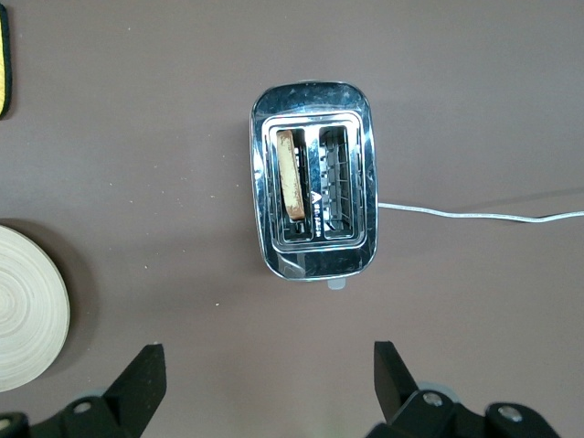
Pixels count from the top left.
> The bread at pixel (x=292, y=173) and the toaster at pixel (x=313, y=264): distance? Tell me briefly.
118mm or so.
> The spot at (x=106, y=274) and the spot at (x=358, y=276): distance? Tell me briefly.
450mm or so.
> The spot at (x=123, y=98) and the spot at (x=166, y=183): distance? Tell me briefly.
157mm or so.
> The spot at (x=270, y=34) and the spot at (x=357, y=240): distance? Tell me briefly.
376mm or so.
